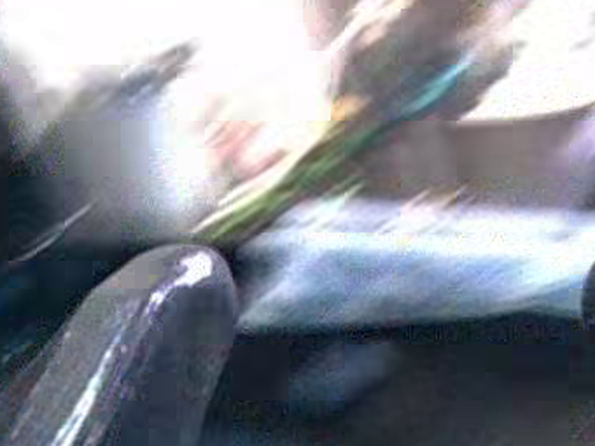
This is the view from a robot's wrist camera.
Looking at the point at (380, 303) and the point at (104, 320), the camera sits closer to the point at (104, 320).
In the real scene, the point at (104, 320) and the point at (102, 348) are separated by 0.5 cm, point to point.
Comparing the point at (53, 403) with the point at (366, 322), the object at greater depth is the point at (366, 322).
Measured from the camera, the point at (102, 348) is 7.0 cm away.
The distance from the camera to the point at (282, 235) comes out to 38.5 cm.
From the viewpoint of this photo, the point at (114, 424) is 6.4 cm away.
The vector from the point at (380, 303) to the point at (366, 322) has a length of 1.3 cm.
